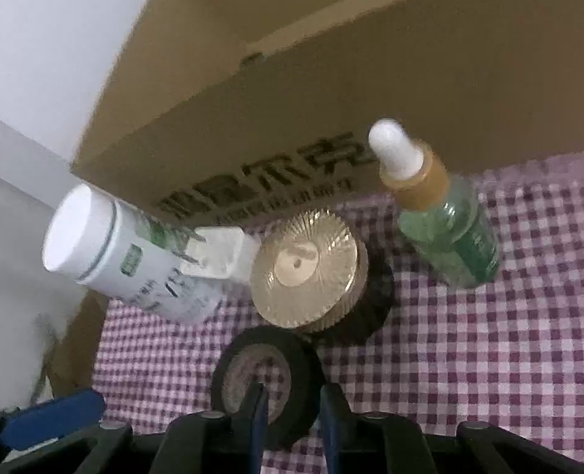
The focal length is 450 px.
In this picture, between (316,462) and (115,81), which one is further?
(115,81)

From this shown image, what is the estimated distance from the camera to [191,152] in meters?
0.22

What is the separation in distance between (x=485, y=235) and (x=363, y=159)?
6.9cm

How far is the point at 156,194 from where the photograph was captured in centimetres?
25.9

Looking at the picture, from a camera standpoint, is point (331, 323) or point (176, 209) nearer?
point (331, 323)

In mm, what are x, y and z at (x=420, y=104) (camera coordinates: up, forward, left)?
(53, 170, -50)

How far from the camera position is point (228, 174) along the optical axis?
0.770ft

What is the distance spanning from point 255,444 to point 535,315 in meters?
0.12

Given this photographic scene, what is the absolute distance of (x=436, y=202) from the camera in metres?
0.15

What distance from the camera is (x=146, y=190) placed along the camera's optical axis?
255 millimetres

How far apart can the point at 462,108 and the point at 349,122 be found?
47mm

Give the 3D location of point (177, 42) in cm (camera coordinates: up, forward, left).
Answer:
(16.0, 34.3, 9.2)

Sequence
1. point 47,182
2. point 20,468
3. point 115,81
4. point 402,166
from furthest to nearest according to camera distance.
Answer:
1. point 47,182
2. point 115,81
3. point 402,166
4. point 20,468

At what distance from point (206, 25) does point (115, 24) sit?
72.0 cm

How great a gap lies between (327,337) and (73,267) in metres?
0.14

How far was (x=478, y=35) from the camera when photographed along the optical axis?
0.442ft

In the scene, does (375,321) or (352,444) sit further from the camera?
(375,321)

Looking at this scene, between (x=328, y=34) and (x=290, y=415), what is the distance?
157 millimetres

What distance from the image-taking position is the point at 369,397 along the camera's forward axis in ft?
0.61

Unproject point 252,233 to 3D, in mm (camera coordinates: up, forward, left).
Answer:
(2, 280, 24)

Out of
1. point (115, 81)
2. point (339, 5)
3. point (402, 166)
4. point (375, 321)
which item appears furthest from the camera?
point (339, 5)

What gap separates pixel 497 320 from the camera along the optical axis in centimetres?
16.8

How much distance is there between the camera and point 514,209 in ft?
0.60
